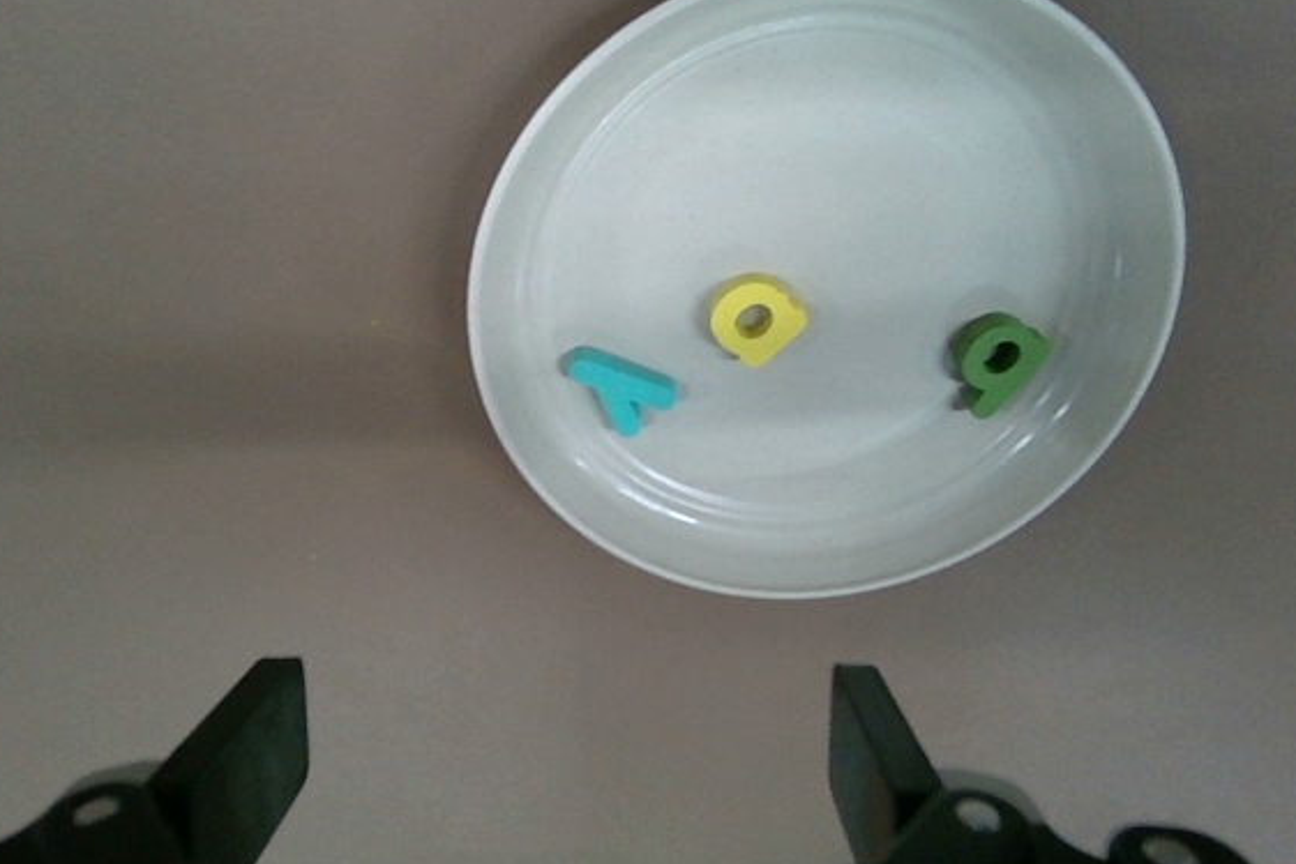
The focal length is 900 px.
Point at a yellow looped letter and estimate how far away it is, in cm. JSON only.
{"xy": [759, 316], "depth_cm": 27.1}
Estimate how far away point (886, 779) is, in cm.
11.5
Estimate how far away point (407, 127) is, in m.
0.248
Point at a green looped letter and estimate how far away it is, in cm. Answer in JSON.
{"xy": [999, 360], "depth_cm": 27.8}
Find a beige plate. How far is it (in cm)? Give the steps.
Location: (584, 171)
Endpoints: (501, 437), (1154, 110)
Size in pixels = √((1154 - 501)² + (437 - 110)²) = 730 px
Physical size ≈ 19.6 cm
Depth = focal length · physical size / size in pixels = 900 · 19.6 / 730 = 24.2 cm
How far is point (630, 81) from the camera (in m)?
0.230
